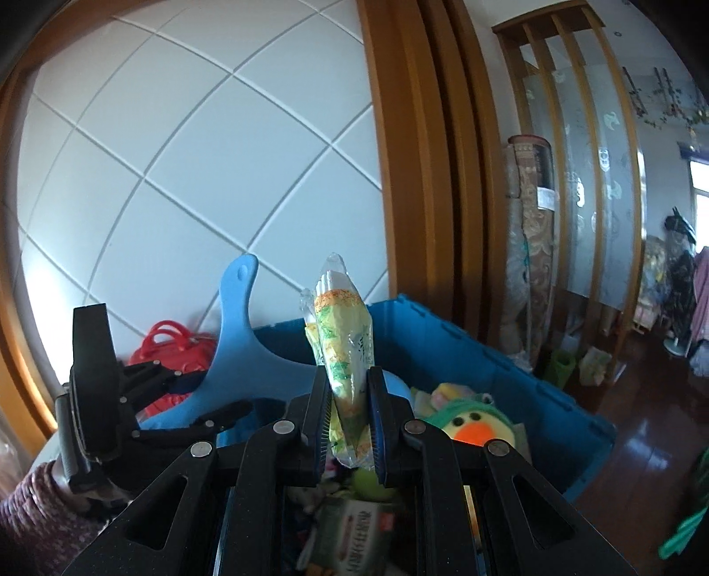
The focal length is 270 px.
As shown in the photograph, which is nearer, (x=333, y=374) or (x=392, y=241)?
(x=333, y=374)

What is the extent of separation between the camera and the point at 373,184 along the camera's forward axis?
2.774ft

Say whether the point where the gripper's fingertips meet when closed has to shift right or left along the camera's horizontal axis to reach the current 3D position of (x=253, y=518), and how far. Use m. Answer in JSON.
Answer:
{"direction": "left", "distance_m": 0.020}

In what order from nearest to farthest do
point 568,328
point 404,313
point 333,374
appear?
point 333,374 → point 404,313 → point 568,328

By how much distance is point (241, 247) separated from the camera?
2.517 ft

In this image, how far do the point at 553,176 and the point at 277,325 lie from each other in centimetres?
127.9

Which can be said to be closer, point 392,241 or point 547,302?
point 392,241

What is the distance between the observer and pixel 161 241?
2.193ft

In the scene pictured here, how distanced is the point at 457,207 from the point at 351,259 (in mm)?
407

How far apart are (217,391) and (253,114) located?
2.626ft

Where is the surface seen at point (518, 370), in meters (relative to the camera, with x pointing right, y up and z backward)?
(0.239, -0.096, -0.325)

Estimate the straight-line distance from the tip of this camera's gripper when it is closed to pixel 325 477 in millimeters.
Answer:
274

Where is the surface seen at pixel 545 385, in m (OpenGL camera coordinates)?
(0.261, -0.110, -0.281)

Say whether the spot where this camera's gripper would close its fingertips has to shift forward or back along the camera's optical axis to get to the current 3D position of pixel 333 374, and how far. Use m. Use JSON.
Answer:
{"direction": "back", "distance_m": 0.023}

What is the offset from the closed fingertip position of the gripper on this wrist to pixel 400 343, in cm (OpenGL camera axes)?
(12.6, -6.4, -53.2)

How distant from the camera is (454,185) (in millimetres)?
800

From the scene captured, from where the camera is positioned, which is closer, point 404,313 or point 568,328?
point 404,313

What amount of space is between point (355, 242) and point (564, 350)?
1175 millimetres

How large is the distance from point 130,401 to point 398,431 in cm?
21.9

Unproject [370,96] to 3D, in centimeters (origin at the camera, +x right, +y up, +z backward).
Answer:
(7.2, 70.8, -73.9)

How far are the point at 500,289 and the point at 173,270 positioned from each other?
3.898 ft

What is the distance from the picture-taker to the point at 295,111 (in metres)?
0.687

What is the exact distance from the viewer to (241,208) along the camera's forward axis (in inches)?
28.83

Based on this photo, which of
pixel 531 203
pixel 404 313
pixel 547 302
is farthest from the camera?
pixel 547 302

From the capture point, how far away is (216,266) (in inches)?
29.79

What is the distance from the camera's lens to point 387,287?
0.975m

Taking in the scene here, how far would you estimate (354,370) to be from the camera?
10.5 cm
